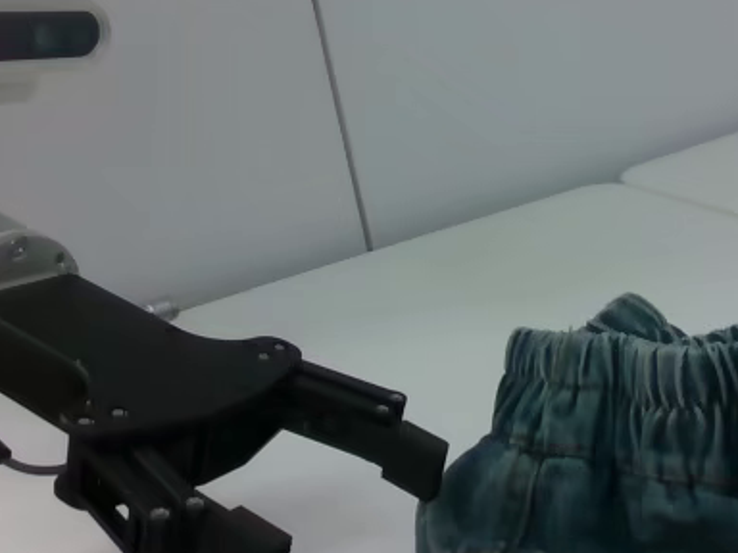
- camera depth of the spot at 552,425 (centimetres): 37.1
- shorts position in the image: 704,527
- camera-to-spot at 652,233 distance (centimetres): 74.1
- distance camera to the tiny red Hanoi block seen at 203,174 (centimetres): Not found.
